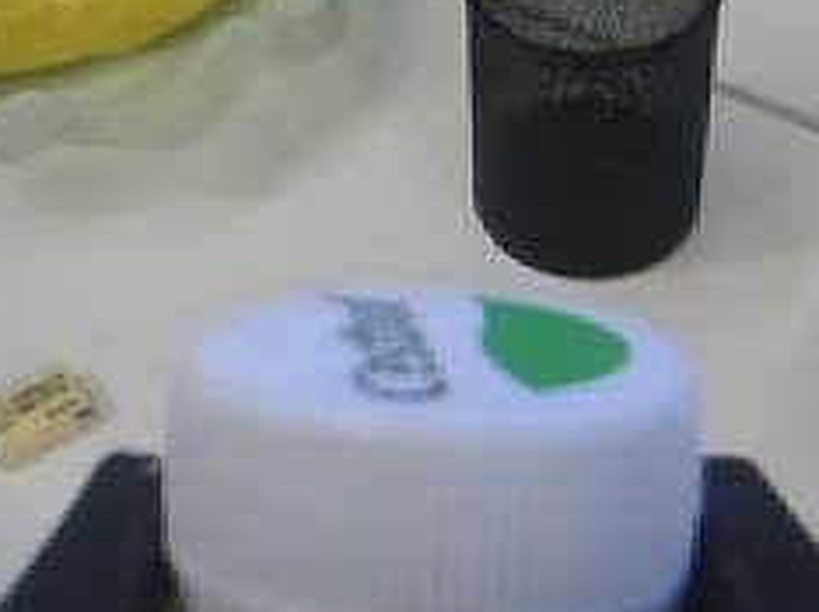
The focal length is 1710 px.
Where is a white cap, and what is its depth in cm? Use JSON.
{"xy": [432, 487], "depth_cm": 8.4}
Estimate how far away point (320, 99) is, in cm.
63.8
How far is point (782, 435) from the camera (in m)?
0.53
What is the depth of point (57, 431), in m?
0.53
